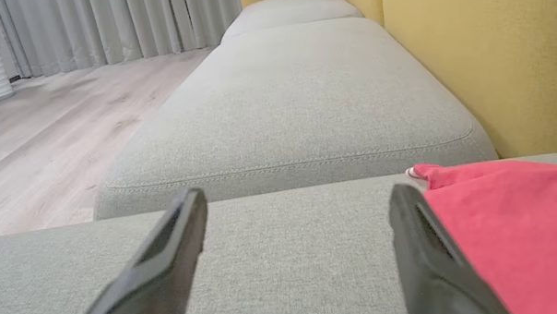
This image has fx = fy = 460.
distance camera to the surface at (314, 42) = 111.8 cm.
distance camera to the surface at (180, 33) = 359.6 cm.
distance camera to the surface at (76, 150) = 183.3 cm.
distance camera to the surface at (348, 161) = 56.5 cm.
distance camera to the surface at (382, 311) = 24.9 cm.
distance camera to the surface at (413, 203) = 9.9 cm.
